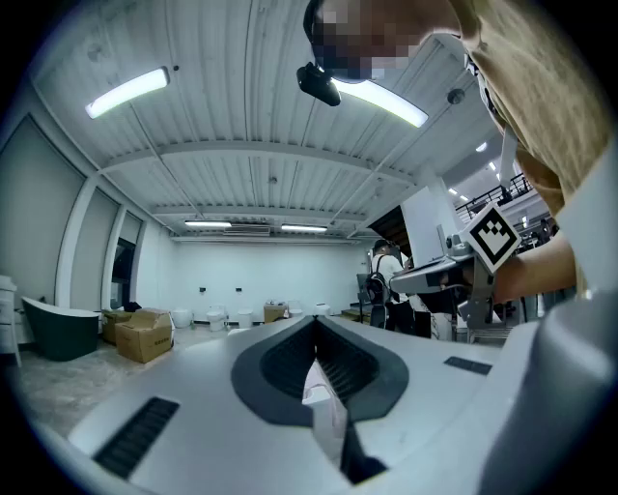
The surface at (313, 264) is at a depth of 4.77 meters.
In this image, the depth of the surface at (327, 136) is roughly 1.68 meters.
The vector from the surface at (210, 218) to the surface at (271, 249) has a length of 1.98 meters.
The z-distance from the camera to the surface at (279, 250) is 4.54 meters.
From the camera's viewpoint, the closer of the surface at (204, 158) and the surface at (271, 249) is the surface at (204, 158).
